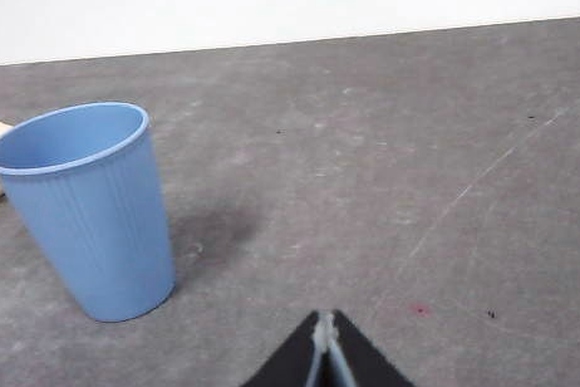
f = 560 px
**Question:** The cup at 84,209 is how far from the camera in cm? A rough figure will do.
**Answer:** approx. 25 cm

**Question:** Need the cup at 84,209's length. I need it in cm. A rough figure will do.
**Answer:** approx. 12 cm

